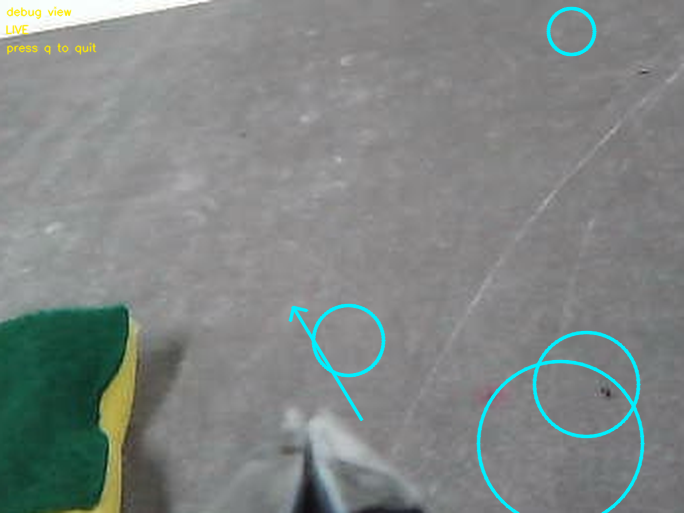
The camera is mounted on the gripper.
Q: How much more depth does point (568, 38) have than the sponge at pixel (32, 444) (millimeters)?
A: 268 mm.
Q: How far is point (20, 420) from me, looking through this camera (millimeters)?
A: 285 mm.
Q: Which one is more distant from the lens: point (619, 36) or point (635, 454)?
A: Point (619, 36).
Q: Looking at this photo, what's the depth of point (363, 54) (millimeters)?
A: 594 mm.
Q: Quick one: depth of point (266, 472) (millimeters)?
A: 109 mm.
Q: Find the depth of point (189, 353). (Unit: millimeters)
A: 357 mm.
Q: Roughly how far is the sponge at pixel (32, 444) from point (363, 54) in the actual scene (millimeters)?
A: 388 mm.
